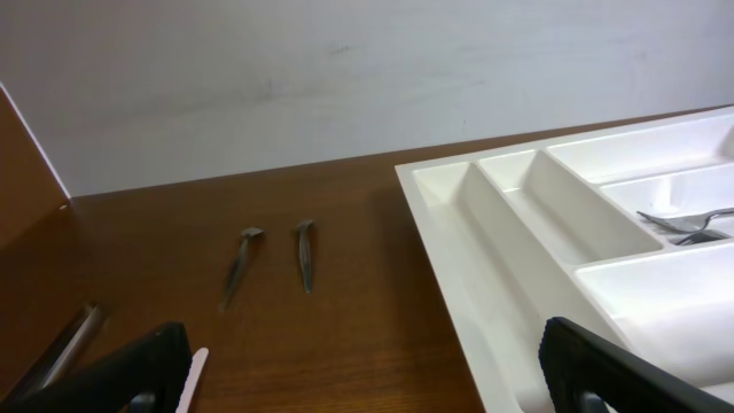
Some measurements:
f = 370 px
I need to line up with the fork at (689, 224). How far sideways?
For the fork at (689, 224): 312 millimetres right.
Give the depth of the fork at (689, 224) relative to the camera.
Approximately 358 millimetres.
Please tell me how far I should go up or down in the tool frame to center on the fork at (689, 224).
Move 100 millimetres down.
